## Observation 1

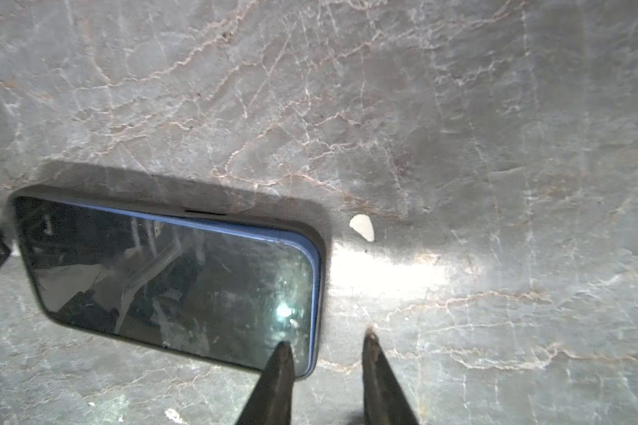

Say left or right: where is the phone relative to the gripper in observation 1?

Left

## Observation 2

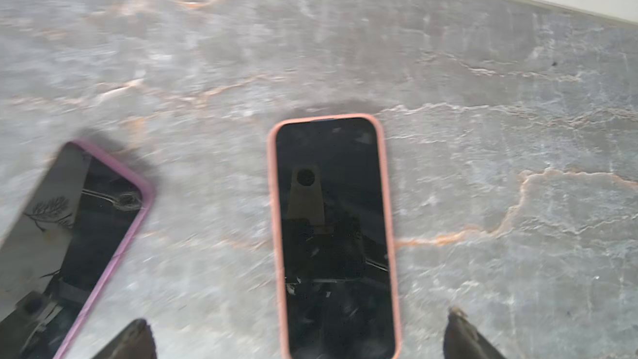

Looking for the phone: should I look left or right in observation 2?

Left

